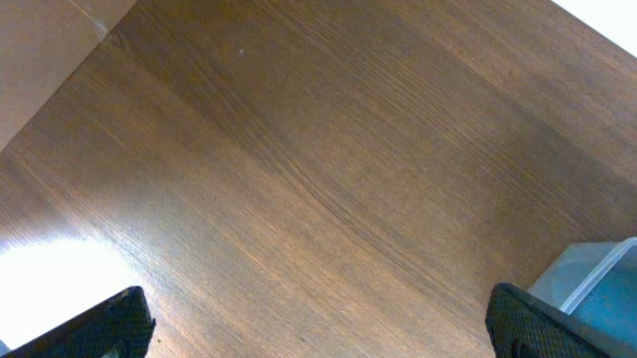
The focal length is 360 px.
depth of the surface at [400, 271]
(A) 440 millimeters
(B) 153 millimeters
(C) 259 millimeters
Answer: A
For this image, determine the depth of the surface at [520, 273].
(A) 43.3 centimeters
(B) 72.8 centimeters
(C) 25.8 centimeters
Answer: A
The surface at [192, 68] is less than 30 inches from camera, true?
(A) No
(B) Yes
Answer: B
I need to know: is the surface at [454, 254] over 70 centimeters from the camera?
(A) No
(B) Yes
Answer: A
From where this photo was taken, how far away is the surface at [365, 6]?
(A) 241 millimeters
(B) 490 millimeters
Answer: B
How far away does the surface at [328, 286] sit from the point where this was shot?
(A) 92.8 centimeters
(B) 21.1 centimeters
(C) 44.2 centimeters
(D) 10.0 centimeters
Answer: C
